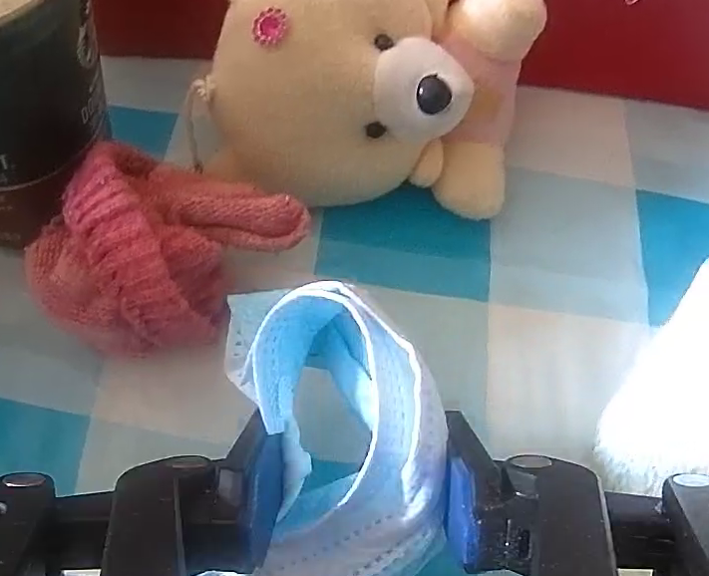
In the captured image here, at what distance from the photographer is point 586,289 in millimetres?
234

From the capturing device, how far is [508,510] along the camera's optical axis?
0.323 ft

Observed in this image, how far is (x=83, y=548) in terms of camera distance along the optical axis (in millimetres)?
92

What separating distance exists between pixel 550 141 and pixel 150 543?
0.723ft

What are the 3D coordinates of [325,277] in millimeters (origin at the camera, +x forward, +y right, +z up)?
(225, -9, 3)

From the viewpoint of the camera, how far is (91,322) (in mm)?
178

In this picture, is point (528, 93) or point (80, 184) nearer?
point (80, 184)

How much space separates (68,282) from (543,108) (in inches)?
7.21

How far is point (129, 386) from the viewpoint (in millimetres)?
201

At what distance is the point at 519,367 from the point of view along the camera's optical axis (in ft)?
0.719

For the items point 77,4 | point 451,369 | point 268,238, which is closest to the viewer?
point 77,4

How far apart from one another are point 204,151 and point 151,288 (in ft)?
0.214

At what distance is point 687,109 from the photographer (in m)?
0.280

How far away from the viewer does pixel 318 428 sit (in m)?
0.201

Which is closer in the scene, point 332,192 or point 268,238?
point 268,238

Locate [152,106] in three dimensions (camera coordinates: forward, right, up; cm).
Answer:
(24.8, -7.1, 6.3)

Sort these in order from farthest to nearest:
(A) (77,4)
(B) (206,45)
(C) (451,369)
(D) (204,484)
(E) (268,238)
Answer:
(B) (206,45)
(C) (451,369)
(E) (268,238)
(A) (77,4)
(D) (204,484)

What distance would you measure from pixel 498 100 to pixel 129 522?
18.2 centimetres

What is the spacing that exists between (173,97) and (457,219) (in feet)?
0.353

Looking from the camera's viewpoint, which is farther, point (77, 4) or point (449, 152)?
point (449, 152)

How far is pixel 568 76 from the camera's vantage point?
0.873ft

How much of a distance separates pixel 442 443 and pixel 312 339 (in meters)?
0.034

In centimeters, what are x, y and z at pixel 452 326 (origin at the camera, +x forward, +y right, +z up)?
(22.3, 2.9, -1.2)
